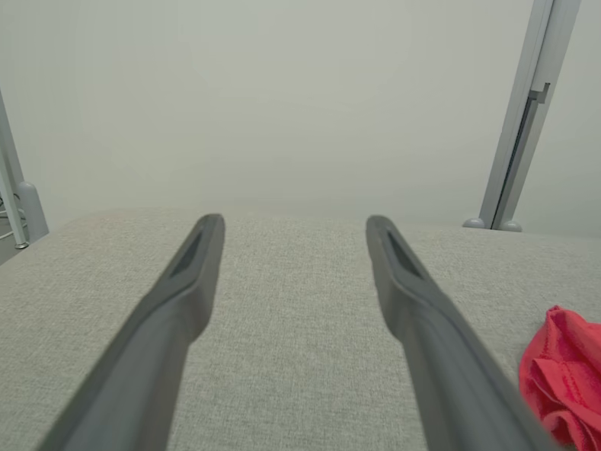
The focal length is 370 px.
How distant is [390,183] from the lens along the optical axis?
729 millimetres

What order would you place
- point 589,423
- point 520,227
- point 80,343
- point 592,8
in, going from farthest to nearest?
point 520,227
point 592,8
point 80,343
point 589,423

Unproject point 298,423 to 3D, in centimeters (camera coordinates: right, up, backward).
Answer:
(-0.1, -11.4, -22.2)

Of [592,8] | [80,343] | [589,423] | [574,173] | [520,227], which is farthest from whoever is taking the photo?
[520,227]

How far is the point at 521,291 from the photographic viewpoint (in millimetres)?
328

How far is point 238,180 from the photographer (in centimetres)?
77.6

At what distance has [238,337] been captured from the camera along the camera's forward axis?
0.279m

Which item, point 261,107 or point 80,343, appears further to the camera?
point 261,107

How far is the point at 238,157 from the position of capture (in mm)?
750

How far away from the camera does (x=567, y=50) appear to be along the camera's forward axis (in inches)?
22.70

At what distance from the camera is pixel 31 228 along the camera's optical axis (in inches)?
36.63

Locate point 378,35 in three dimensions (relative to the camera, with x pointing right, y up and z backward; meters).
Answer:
(0.132, 0.320, -0.606)

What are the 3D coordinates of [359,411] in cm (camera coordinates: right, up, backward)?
(3.5, -11.1, -22.9)

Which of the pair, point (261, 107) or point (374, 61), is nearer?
point (374, 61)

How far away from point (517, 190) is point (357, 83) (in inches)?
14.54

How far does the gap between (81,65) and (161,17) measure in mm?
196

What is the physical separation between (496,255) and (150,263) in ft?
1.142

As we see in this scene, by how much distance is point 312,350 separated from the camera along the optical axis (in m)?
0.269

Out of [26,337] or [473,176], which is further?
[473,176]

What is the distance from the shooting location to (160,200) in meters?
0.827

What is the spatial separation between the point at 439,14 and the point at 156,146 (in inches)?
22.90

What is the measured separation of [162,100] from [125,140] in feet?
0.420

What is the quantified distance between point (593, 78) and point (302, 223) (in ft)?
1.848
